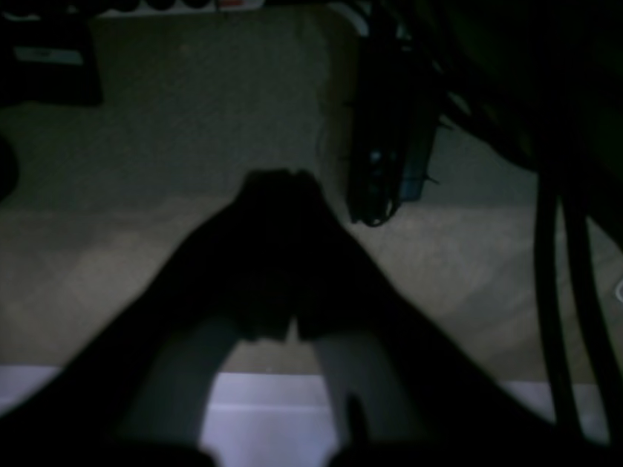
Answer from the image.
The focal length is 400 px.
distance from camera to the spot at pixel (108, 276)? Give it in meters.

Looks like 0.884 meters.

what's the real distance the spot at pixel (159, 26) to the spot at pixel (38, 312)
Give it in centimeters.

About 79.0 centimeters.

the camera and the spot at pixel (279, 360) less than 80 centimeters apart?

no

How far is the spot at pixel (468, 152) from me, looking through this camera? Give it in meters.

Approximately 0.744 meters.

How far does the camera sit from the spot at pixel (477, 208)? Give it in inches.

I'd say 32.4 inches.

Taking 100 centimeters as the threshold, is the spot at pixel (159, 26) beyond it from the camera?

no

